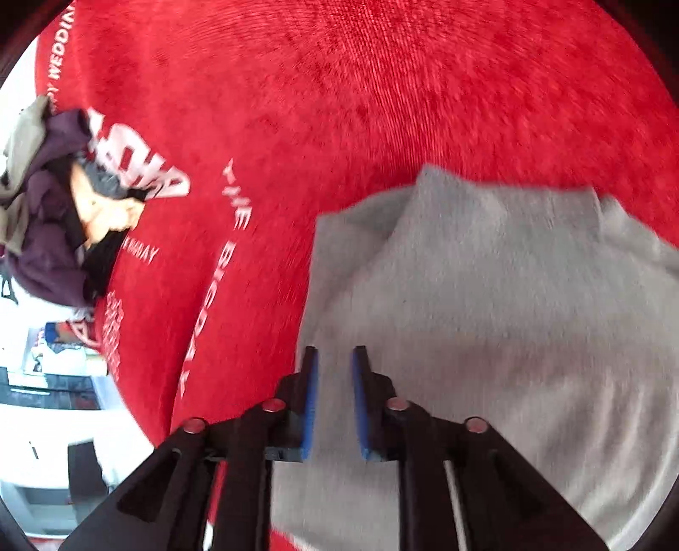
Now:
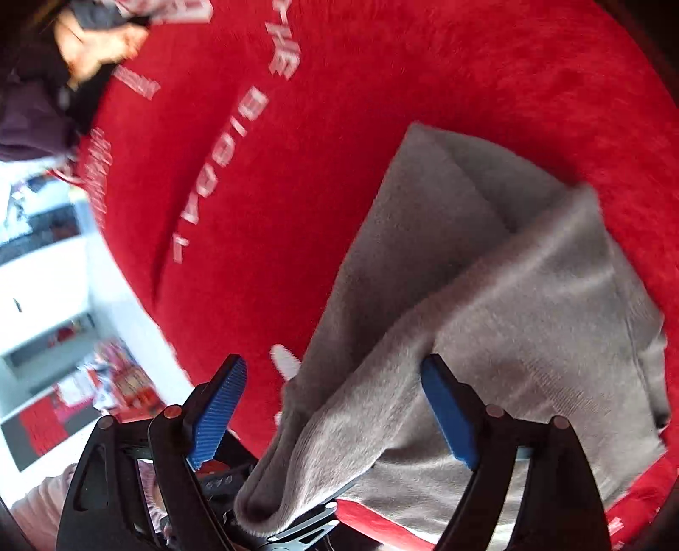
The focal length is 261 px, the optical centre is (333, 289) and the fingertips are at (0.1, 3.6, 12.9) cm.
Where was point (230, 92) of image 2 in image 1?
[210, 249]
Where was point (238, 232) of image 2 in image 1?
[224, 357]
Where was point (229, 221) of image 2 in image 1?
[217, 349]
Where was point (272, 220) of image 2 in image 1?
[247, 341]
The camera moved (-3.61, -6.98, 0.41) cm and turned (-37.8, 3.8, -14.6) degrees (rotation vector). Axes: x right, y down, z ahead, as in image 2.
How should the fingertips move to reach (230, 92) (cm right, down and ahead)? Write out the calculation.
In image 1: (210, 249)
Lens distortion: too large to triangulate
Estimated depth ~ 18.6 cm
Right of the camera ~ -10.1 cm
Down from the camera ~ -19.4 cm
From the fingertips = (right, down, depth) - fingertips = (-10.1, -19.4, 18.6) - (0.1, 3.6, 12.9) = (-10.2, -23.0, 5.7) cm
Would closing now pinch that exact spot? no
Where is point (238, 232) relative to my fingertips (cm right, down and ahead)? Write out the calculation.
In image 1: (224, 357)
Lens distortion: too large to triangulate
Estimated depth ~ 21.2 cm
Right of the camera ~ -8.2 cm
Down from the camera ~ -5.0 cm
From the fingertips = (right, down, depth) - fingertips = (-8.2, -5.0, 21.2) - (0.1, 3.6, 12.9) = (-8.3, -8.6, 8.3) cm
Would closing now pinch that exact spot? no
